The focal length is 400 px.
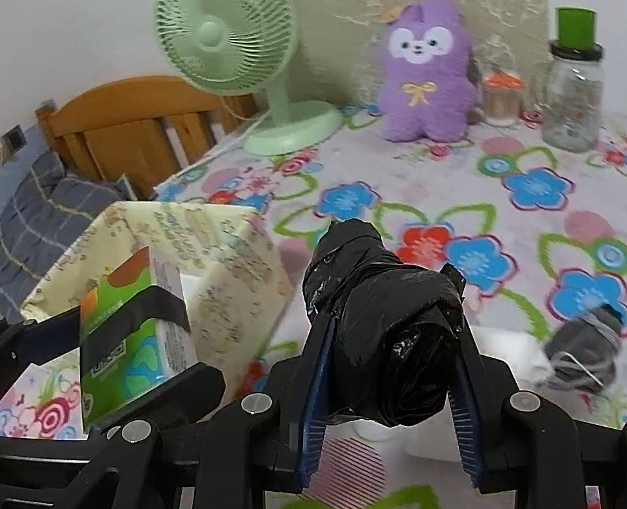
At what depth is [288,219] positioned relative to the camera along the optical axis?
18.26 inches

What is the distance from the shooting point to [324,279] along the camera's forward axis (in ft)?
0.490

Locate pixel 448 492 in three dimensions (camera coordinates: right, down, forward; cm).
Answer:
(7.5, 14.9, 20.6)

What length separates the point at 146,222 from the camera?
0.381 m

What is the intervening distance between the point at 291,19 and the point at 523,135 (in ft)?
1.154

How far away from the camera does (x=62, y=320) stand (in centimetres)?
16.9

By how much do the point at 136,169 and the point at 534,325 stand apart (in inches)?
42.77

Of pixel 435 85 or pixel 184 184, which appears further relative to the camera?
pixel 184 184

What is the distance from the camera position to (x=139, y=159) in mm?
1032

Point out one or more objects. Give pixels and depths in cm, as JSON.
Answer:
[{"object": "box", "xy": [236, 261], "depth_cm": 28.9}, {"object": "grey rolled sock", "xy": [584, 346], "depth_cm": 21.6}, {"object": "white pack", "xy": [496, 346], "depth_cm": 21.9}]

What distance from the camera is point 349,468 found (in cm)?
23.7

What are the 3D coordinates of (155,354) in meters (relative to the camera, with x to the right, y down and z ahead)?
(-0.057, 0.036, 0.132)

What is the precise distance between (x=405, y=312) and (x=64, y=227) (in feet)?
3.652

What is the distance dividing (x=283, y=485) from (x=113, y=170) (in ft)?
4.160

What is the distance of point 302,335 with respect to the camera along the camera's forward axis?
33.1 cm

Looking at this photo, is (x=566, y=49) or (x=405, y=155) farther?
(x=405, y=155)

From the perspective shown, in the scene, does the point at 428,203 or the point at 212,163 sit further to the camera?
the point at 212,163

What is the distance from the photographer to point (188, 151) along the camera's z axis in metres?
0.921
